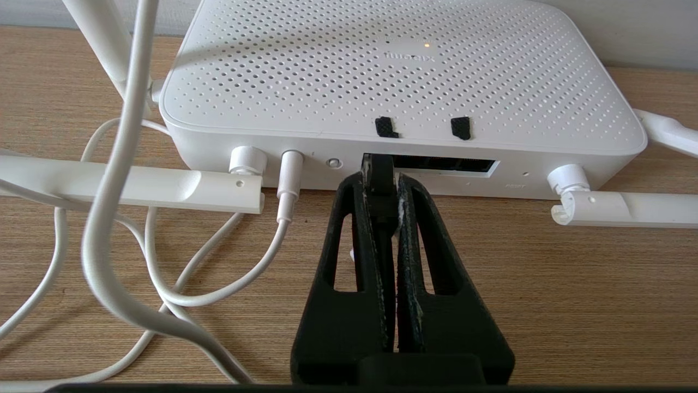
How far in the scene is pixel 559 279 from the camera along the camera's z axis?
141 mm

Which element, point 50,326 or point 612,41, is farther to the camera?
point 612,41

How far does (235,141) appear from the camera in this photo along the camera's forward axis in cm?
13.1

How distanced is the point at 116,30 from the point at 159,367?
116 millimetres

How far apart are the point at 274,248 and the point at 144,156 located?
0.307ft

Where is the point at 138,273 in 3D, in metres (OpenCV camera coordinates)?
(-0.078, 0.026, 0.129)

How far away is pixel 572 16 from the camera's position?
0.21 m

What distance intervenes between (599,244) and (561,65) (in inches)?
3.39

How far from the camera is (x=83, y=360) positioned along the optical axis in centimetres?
11.2

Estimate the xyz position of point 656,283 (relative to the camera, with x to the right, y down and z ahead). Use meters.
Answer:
(0.125, 0.033, 0.144)

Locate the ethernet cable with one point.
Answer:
(378,173)

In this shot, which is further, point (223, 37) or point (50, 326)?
point (223, 37)

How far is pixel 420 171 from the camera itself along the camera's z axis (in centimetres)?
15.0

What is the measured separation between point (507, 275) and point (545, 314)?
0.061 ft

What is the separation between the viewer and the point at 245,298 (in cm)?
12.8

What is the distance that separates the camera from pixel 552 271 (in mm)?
143

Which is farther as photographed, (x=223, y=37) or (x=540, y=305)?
(x=223, y=37)

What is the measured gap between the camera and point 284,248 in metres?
0.14
